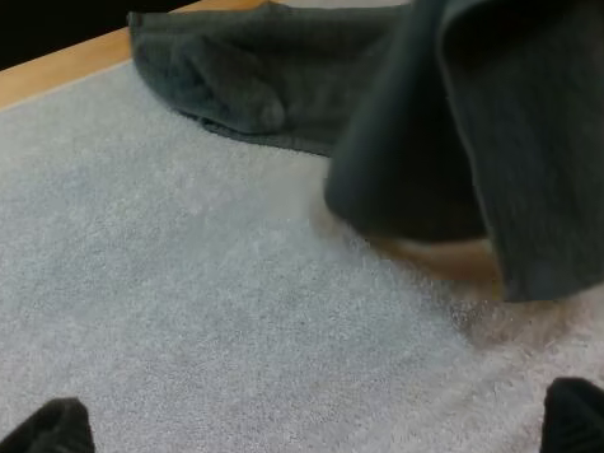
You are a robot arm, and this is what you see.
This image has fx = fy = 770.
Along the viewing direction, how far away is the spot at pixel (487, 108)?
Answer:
Maybe 0.370 m.
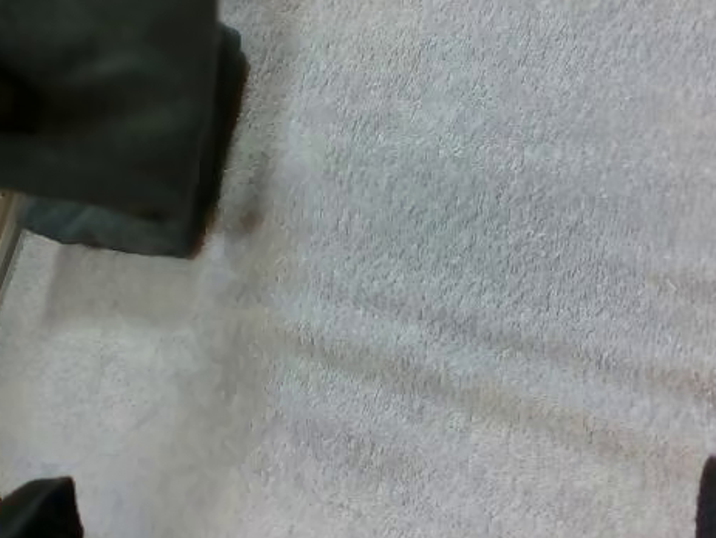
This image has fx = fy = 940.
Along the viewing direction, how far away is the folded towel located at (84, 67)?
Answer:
Maybe 0.434 m.
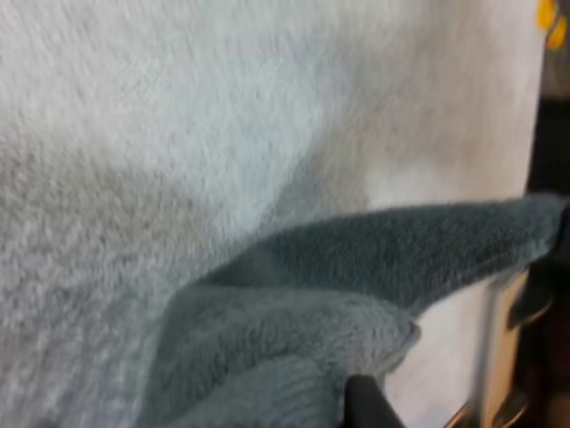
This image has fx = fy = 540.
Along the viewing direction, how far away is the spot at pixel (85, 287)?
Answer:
Maybe 0.184 m.
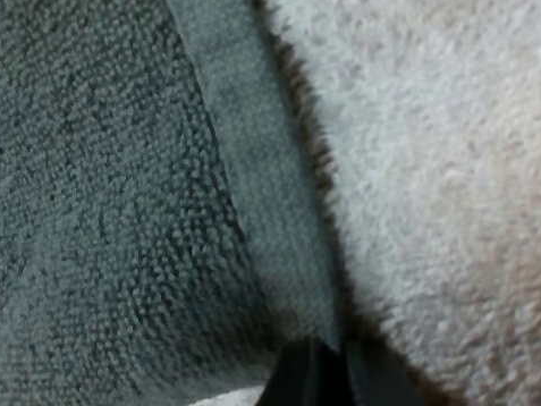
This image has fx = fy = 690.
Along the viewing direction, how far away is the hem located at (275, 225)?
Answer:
Maybe 0.116 m.
